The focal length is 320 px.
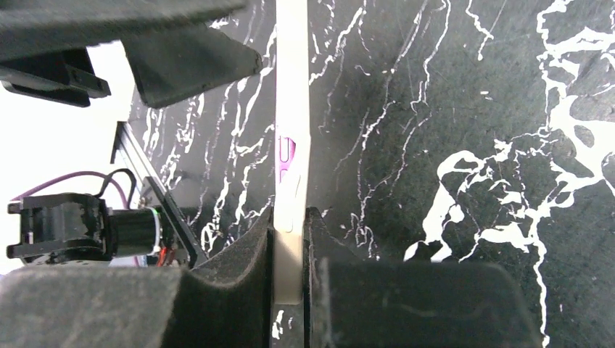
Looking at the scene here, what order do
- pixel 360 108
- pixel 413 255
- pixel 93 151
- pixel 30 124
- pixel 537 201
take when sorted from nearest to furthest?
pixel 537 201 → pixel 413 255 → pixel 360 108 → pixel 30 124 → pixel 93 151

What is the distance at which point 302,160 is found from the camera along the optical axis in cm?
11.7

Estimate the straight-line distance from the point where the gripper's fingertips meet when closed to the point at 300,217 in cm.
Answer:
3.5

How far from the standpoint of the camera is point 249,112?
0.289 metres

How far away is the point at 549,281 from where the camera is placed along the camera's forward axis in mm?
128

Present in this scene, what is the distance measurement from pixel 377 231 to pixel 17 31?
0.173 meters

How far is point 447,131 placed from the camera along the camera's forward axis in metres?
0.160

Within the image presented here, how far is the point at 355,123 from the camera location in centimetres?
20.2

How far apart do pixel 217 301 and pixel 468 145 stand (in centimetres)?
14.4

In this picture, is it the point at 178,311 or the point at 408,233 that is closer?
the point at 178,311

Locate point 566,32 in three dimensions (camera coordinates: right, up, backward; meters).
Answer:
(0.105, 0.059, -0.127)

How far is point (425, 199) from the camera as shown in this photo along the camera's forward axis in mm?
167

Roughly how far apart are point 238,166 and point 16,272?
0.270m

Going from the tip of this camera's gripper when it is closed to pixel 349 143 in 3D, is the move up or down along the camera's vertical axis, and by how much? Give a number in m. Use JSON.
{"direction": "up", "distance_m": 0.039}

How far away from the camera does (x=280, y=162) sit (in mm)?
117

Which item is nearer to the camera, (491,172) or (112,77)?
(491,172)

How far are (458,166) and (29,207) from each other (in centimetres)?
40.6

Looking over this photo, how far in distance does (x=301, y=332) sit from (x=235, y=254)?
0.565ft

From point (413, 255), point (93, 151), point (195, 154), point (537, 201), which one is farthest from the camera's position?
point (93, 151)

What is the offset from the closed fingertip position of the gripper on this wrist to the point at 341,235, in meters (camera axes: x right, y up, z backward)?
(0.030, -0.021, -0.058)

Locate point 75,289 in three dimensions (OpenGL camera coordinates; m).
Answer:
(-0.024, -0.011, -0.032)

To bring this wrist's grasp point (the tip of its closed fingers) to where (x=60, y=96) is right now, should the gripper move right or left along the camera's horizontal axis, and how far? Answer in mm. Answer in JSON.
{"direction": "left", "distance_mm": 105}

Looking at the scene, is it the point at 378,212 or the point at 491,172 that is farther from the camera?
the point at 378,212

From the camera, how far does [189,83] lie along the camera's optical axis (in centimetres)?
19.0

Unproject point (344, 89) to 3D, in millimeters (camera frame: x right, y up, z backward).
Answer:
(24, 58, -210)

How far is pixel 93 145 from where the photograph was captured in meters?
0.593

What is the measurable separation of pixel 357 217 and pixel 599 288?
114 millimetres
